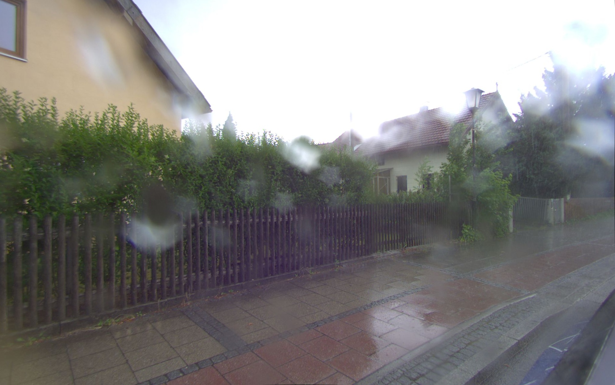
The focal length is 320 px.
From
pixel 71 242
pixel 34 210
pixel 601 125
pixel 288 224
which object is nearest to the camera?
pixel 34 210

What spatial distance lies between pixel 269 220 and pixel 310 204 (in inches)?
40.3

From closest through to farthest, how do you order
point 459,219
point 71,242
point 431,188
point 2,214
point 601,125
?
1. point 2,214
2. point 71,242
3. point 459,219
4. point 431,188
5. point 601,125

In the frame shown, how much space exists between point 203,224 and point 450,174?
8430 mm

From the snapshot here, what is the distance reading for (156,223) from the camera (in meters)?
3.77

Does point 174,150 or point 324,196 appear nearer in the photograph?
point 174,150

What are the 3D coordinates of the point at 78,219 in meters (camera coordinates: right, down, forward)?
(-2.28, 0.30, 3.23)

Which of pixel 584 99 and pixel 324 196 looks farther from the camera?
pixel 584 99

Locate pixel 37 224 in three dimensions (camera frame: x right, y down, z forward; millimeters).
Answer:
(-2645, 344, 3161)

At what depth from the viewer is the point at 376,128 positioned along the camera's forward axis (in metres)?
26.4

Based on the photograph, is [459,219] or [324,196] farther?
[459,219]

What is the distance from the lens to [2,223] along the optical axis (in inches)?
123

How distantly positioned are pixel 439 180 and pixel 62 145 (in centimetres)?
967

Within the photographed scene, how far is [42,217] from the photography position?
3.15 metres

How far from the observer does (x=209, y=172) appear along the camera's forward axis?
4363mm

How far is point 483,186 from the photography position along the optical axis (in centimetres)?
932

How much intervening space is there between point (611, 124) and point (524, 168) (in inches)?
319

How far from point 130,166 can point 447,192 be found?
30.1 ft

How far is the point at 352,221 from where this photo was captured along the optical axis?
6.03 m

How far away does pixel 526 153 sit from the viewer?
14.2 meters

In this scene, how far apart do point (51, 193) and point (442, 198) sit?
9.26 metres

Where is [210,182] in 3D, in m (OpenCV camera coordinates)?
(-1.27, -0.09, 4.38)

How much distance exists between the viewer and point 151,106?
862 cm
